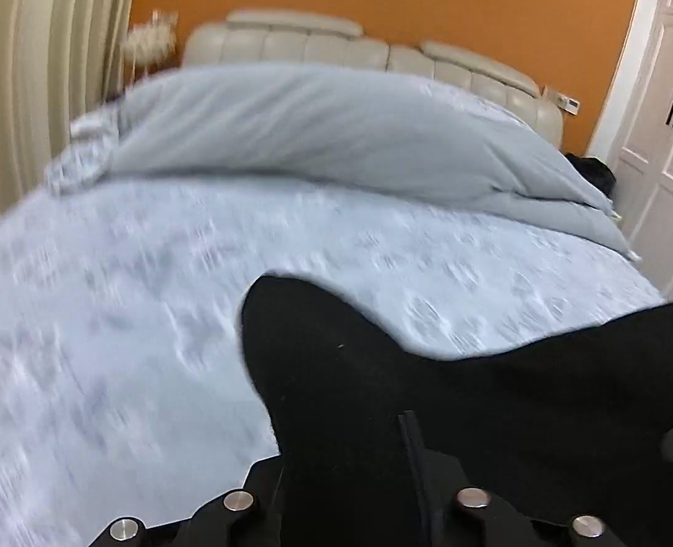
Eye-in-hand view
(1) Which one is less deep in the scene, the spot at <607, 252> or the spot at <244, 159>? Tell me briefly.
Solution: The nearer one is the spot at <244, 159>.
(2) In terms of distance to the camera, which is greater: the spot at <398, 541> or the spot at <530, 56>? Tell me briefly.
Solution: It would be the spot at <530, 56>.
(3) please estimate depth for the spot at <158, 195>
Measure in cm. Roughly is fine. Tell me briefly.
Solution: That's 70 cm.
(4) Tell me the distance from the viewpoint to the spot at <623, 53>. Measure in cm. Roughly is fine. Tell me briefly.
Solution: About 153 cm from the camera.
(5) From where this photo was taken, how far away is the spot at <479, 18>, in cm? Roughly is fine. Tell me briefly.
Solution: About 156 cm from the camera.
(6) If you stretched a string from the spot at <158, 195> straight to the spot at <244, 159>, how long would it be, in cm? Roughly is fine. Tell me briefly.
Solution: It comes to 21 cm.
